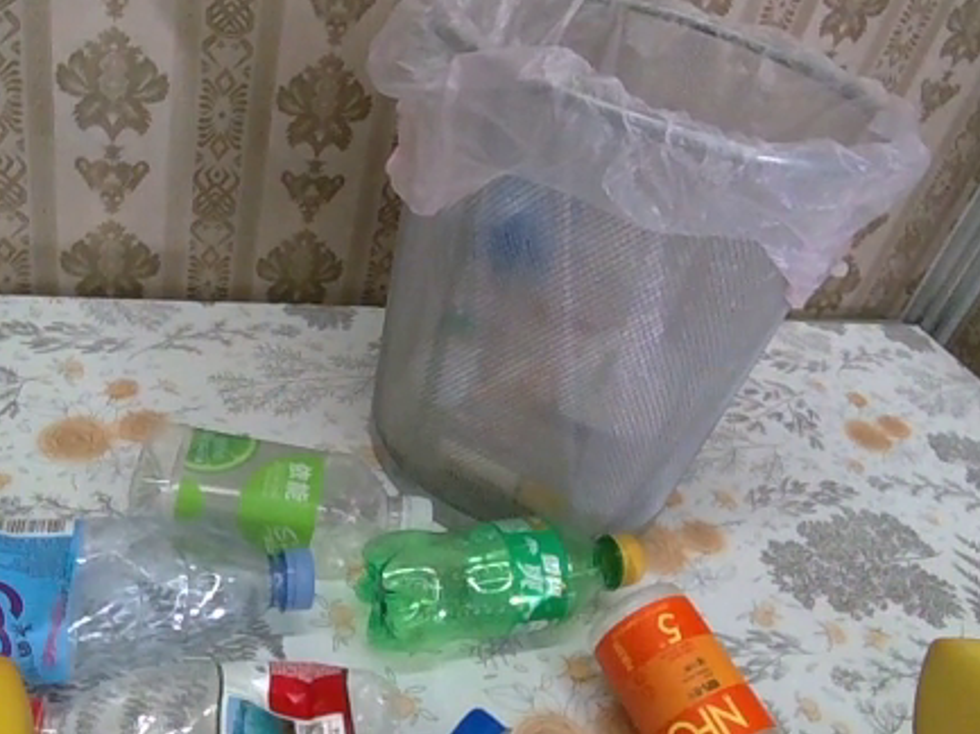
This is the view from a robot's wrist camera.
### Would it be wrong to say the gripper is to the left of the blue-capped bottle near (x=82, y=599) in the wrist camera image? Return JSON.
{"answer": "yes"}

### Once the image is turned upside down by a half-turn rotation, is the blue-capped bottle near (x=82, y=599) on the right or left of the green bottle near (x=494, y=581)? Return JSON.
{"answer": "right"}

